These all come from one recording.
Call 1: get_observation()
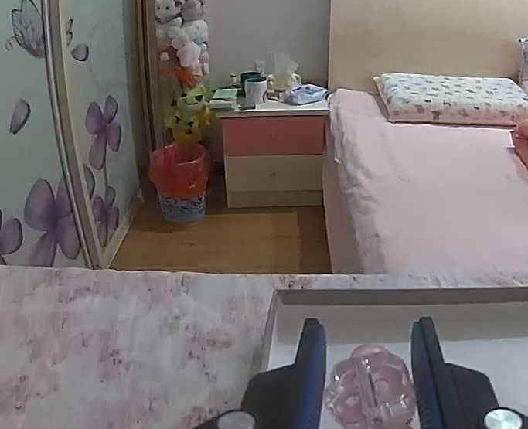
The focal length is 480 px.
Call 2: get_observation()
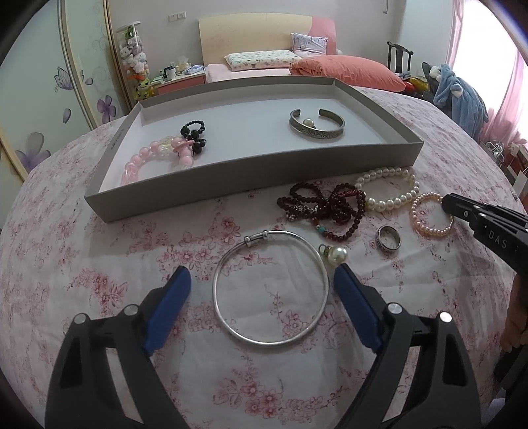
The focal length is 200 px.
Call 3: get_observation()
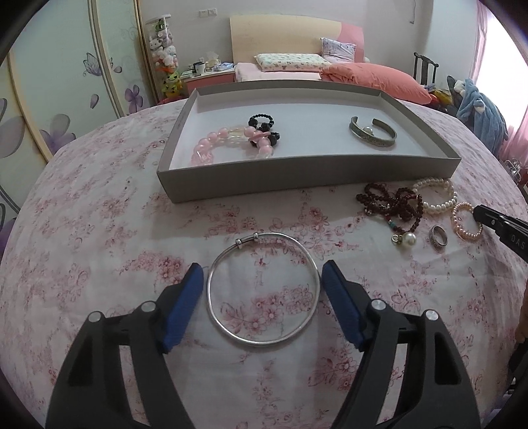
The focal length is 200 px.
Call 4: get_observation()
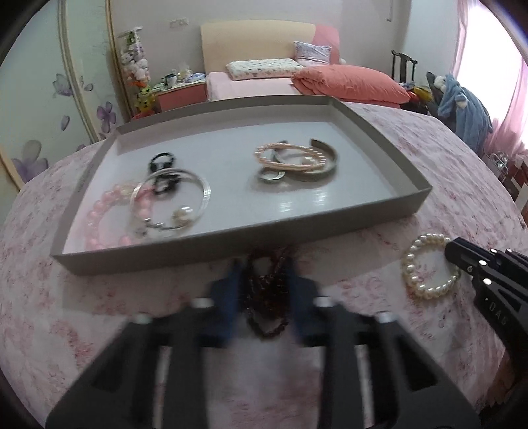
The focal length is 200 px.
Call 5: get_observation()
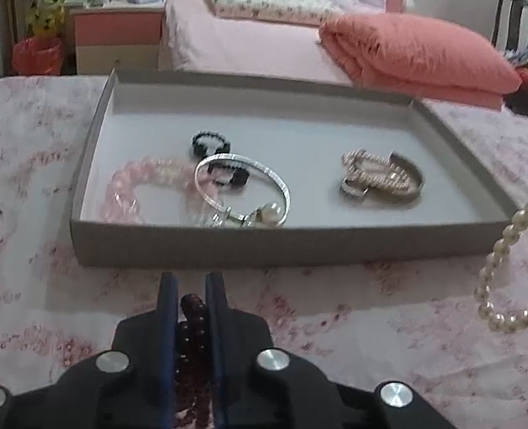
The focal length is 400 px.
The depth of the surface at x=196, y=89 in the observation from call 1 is 7 feet.
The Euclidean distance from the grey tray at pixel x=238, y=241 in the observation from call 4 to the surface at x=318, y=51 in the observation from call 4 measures 8 feet.
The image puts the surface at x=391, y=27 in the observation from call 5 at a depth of 4 feet.
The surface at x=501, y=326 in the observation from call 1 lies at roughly 1 foot from the camera.
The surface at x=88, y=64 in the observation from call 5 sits 6 feet from the camera.
